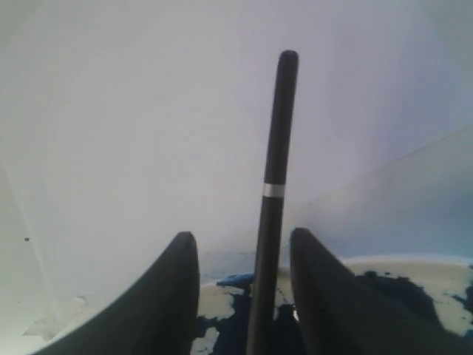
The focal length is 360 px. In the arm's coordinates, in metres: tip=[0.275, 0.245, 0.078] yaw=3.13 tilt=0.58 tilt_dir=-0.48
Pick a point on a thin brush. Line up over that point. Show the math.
Thin brush: at (273, 147)
Going straight down, the gripper lands at: (309, 216)
Offset right in the picture ≈ -0.009 m
Offset up in the picture ≈ 0.036 m
Picture right, in the arm's axes = (cos(yaw), sin(yaw)) = (cos(3.13), sin(3.13)) = (-1.000, 0.012)
Picture up, in the arm's axes = (-sin(yaw), cos(yaw)) = (-0.012, -1.000)
Move = offset right × picture right + offset up × picture up = -0.009 × (-1.000, 0.012) + 0.036 × (-0.012, -1.000) = (0.009, -0.036) m
New position = tip + move = (0.275, 0.245) + (0.009, -0.036) = (0.284, 0.209) m
Length of the move = √(0.009² + (-0.036)²) = 0.037 m
Lined up to begin with (within 0.02 m)? 0.037 ≥ 0.02, so no
